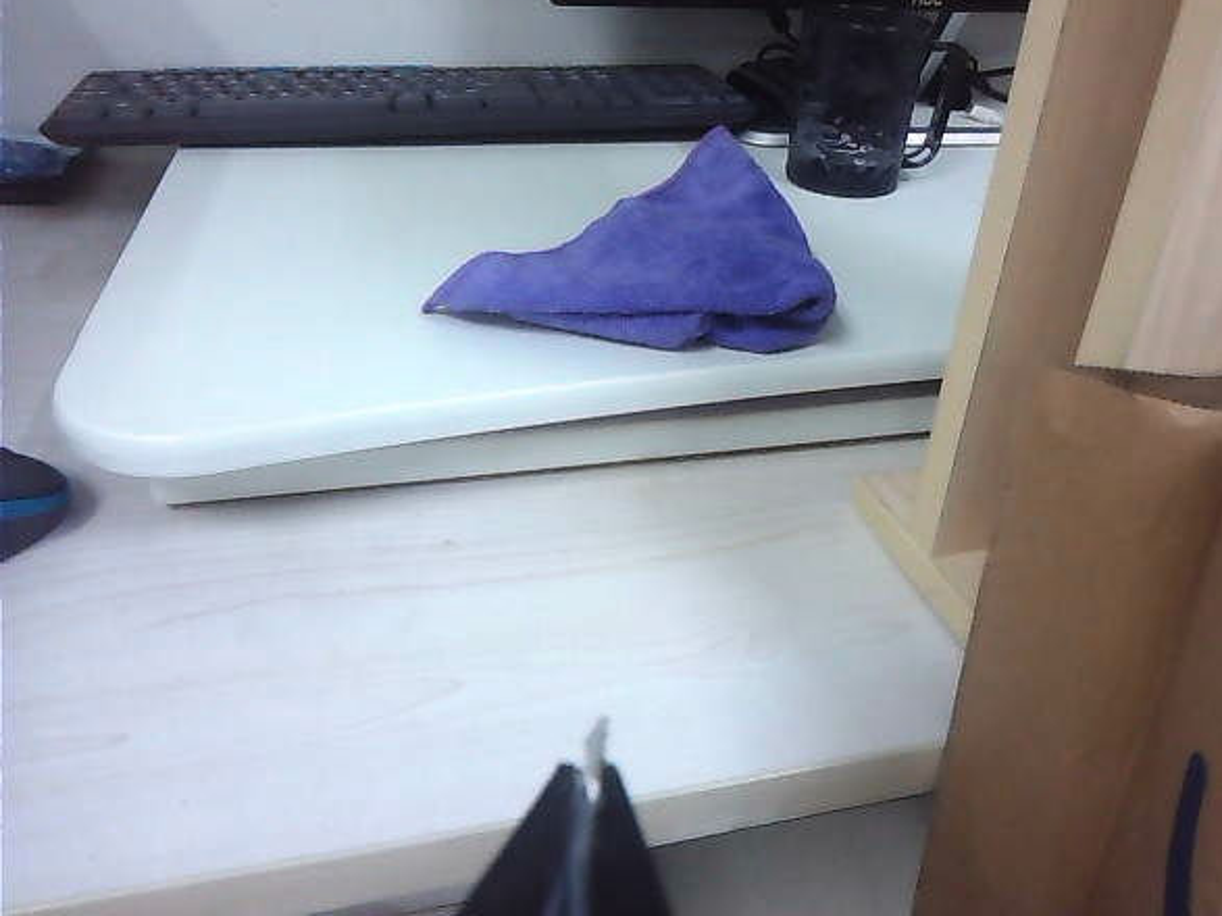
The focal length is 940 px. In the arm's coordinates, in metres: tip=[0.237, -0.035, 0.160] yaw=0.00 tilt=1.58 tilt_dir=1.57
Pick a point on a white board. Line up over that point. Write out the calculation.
White board: at (375, 377)
Where the gripper would land: below the picture
Gap right in the picture ≈ -0.106 m
Gap up in the picture ≈ 0.260 m
Picture right, in the arm's axes = (cos(yaw), sin(yaw)) = (cos(0.00), sin(0.00)) = (1.000, 0.000)
Picture up, in the arm's axes = (-sin(yaw), cos(yaw)) = (0.000, 1.000)
Move = gap right × picture right + gap up × picture up = -0.106 × (1.000, 0.000) + 0.260 × (0.000, 1.000) = (-0.106, 0.260) m
New position = tip + move = (0.237, -0.035) + (-0.106, 0.260) = (0.131, 0.225) m
Length of the move = √((-0.106)² + 0.260²) = 0.281 m
Lined up already (within 0.02 m)? 0.281 ≥ 0.02, so no
